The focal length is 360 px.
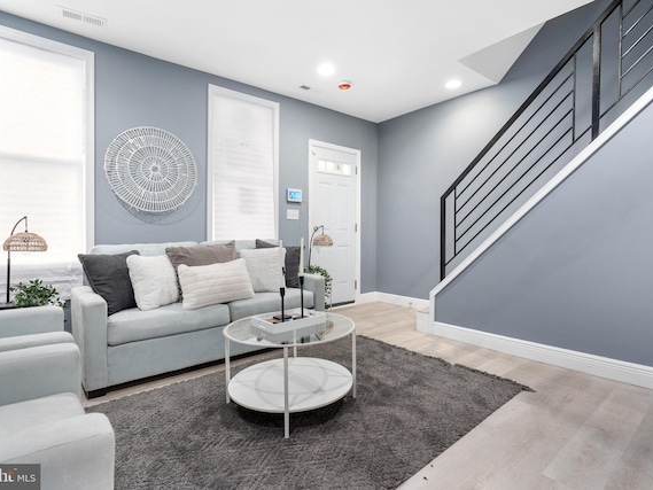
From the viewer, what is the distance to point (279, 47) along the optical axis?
10.7 ft

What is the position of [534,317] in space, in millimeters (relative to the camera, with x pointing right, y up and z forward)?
(1754, -611, 2995)

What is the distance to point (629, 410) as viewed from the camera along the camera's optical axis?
6.94ft

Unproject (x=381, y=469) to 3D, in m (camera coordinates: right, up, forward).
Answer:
(0.24, -0.99, 1.57)

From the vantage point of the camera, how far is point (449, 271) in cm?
454

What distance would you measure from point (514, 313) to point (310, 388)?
6.75ft

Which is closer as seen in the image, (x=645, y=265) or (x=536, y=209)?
(x=645, y=265)

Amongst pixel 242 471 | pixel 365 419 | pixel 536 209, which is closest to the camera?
pixel 242 471

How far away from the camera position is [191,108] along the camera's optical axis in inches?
144

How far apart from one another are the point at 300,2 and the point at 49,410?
2831 mm

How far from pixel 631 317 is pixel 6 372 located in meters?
3.54

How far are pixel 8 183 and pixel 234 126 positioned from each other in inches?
81.4

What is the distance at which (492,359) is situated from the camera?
2.99 meters

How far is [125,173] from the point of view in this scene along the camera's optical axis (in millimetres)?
3271

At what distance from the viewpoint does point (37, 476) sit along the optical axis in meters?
0.80

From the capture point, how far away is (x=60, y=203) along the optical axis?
3.01 metres

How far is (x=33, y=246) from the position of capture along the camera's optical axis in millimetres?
2495

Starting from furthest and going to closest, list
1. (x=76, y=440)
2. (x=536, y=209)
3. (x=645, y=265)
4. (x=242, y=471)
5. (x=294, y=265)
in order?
(x=294, y=265) → (x=536, y=209) → (x=645, y=265) → (x=242, y=471) → (x=76, y=440)

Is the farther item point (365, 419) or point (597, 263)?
point (597, 263)

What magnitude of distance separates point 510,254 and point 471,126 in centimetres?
196

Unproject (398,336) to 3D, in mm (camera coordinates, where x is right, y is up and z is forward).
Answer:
(736, -934, 3615)

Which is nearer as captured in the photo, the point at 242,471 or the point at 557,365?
the point at 242,471

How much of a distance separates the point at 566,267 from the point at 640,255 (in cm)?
46
